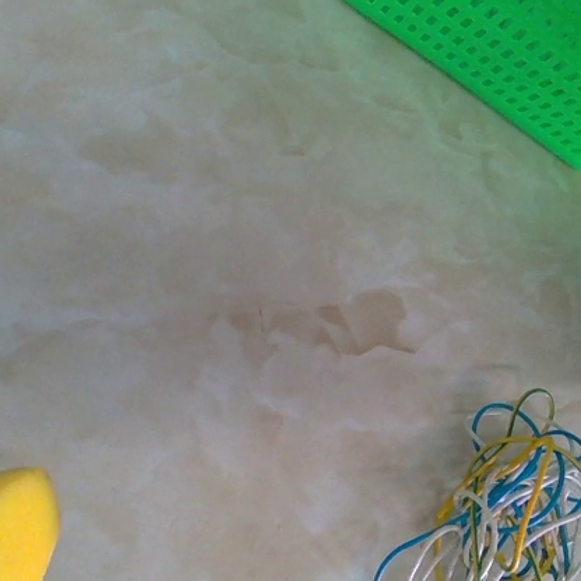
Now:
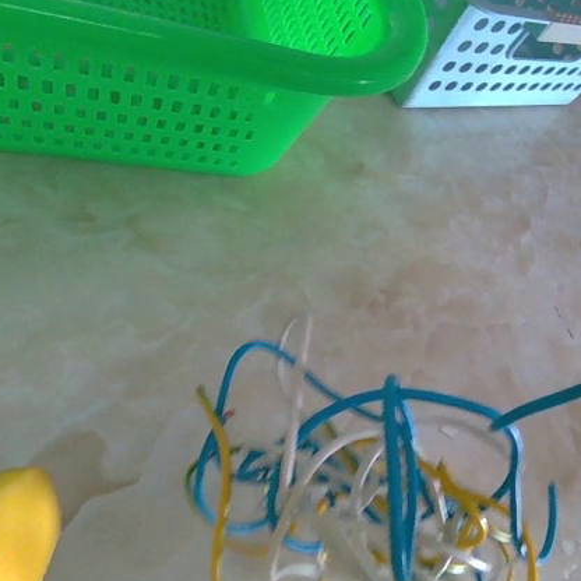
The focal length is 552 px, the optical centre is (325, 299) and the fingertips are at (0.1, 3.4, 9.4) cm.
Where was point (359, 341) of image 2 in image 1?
out of view
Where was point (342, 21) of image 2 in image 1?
out of view
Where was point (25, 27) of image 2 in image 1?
out of view
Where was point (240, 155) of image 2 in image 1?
out of view
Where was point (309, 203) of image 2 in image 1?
out of view
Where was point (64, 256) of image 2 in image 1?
[431, 156]
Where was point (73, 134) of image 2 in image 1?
[493, 75]
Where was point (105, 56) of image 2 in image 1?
out of view
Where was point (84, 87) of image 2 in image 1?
[545, 48]
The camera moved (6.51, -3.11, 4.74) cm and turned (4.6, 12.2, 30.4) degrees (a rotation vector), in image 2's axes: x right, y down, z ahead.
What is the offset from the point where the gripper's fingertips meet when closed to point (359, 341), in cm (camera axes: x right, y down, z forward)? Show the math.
In image 1: out of view, so can't triangulate
Depth by eye ~ 25.3 cm
Right of the camera = (x - centre x) * depth / focal length = (359 - 325) * 25.3 / 552 = 1.6 cm
Down from the camera = (y - centre y) * depth / focal length = (341 - 299) * 25.3 / 552 = 1.9 cm
From the fingertips = (right, down, depth) - fingertips = (1.6, 1.9, 25.3) - (0.1, 3.4, 9.4) = (1.5, -1.5, 15.9) cm
Would the fingertips close on that exact spot? no
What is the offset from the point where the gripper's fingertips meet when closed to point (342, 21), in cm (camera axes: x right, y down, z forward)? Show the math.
In image 1: out of view, so can't triangulate
Depth by eye ~ 25.7 cm
Right of the camera ~ 0.8 cm
Down from the camera ~ -13.1 cm
From the fingertips = (right, down, depth) - fingertips = (0.8, -13.1, 25.7) - (0.1, 3.4, 9.4) = (0.7, -16.5, 16.3) cm
Would the fingertips close on that exact spot? no
